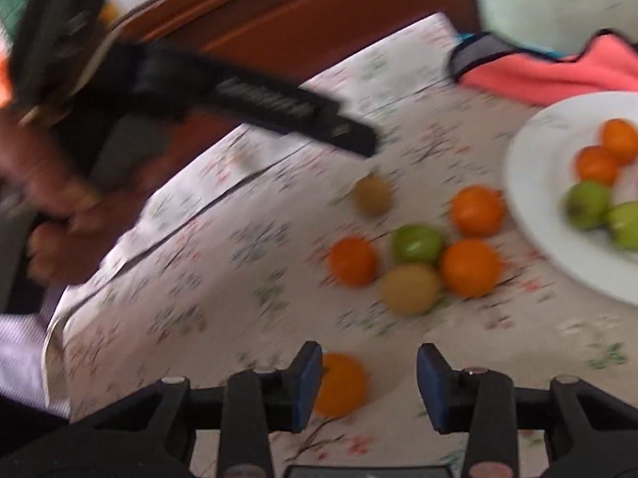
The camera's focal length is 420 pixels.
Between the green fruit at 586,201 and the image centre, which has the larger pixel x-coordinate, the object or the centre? The object.
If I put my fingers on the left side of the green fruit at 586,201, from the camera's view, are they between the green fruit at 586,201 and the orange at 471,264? Yes.
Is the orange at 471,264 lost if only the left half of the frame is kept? Yes.
